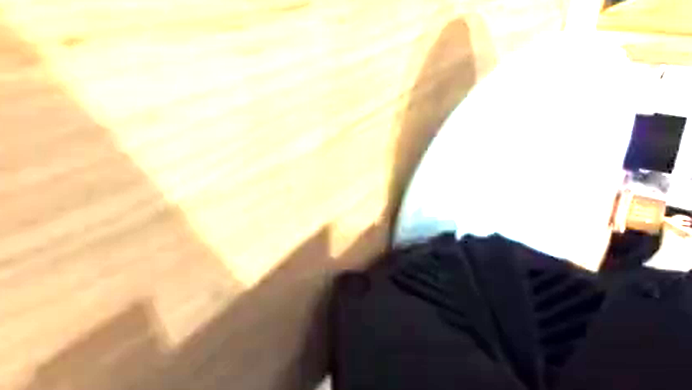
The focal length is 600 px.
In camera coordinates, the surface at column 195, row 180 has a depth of four inches.
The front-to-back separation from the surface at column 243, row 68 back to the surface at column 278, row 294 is one inch.
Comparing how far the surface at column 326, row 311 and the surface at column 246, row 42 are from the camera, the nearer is the surface at column 246, row 42.
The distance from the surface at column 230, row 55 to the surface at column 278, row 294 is two inches.
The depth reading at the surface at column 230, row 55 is four inches.
